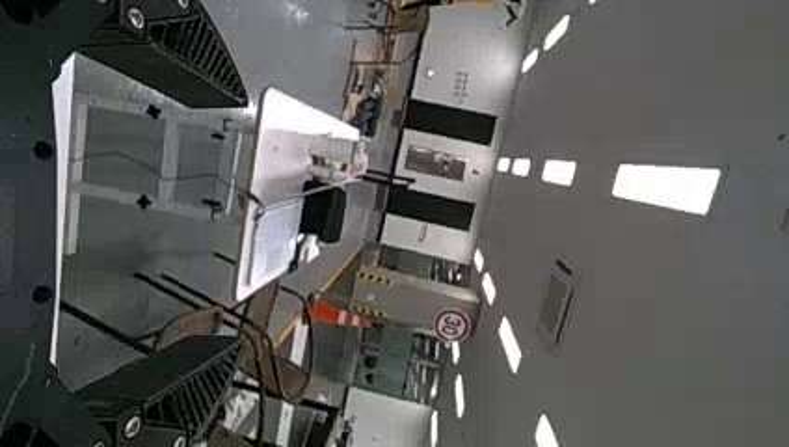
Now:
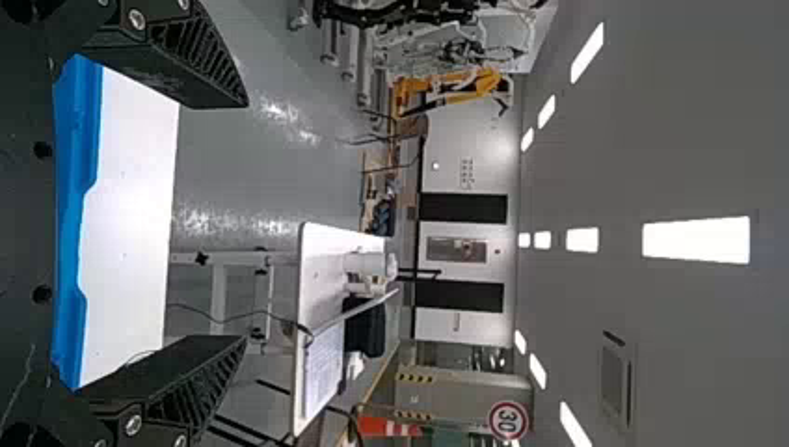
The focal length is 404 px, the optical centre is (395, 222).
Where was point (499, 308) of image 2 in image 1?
[466, 226]
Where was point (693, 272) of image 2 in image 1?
[652, 217]
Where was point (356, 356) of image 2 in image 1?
[312, 240]
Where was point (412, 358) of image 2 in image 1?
[374, 260]
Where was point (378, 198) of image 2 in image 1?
[364, 94]
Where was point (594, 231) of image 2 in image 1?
[572, 165]
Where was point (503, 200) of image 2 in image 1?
[492, 121]
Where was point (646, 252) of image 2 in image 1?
[615, 192]
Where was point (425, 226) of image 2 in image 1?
[408, 134]
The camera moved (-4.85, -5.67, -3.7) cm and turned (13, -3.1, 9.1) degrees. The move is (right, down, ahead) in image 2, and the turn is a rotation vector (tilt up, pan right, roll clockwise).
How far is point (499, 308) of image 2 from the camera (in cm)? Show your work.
Match in image 1: (466, 226)
Lens distortion: small
Without the rotation = (466, 226) rotated by (-13, 3.1, -9.1) degrees = (498, 306)
Parallax in y = 306 − 308 = -2 px, too small to triangulate
Depth ≈ 930.2 cm
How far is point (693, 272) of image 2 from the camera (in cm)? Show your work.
Match in image 1: (652, 217)
Lens distortion: small
Without the rotation = (652, 217) rotated by (-13, 3.1, -9.1) degrees = (690, 266)
Parallax in y = 266 − 272 = -6 px, too small to triangulate
Depth ≈ 272.9 cm
